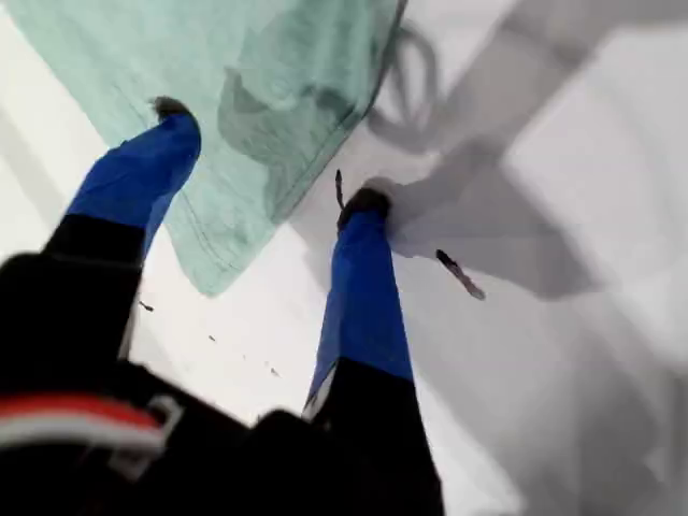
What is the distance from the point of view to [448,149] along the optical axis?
13.1 cm

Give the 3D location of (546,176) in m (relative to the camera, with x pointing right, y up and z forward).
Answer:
(0.046, 0.018, 0.118)

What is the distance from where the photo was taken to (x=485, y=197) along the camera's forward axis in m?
0.130

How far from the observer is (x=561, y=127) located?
112mm

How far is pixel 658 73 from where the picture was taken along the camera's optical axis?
9.9 centimetres

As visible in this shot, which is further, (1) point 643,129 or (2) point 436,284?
(2) point 436,284

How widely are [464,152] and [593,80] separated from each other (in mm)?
32

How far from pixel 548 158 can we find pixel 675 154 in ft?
0.078

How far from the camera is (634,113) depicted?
0.338 feet

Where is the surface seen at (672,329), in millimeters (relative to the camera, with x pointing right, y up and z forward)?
(72, -15, 115)

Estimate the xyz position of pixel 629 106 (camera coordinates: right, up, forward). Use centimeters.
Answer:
(5.6, 2.9, 10.3)

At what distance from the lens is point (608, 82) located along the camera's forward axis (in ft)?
0.341

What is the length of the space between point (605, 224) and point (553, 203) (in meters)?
0.012

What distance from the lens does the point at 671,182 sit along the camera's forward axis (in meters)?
0.104

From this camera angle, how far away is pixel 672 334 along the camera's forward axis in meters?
0.116

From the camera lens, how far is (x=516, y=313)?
137 mm
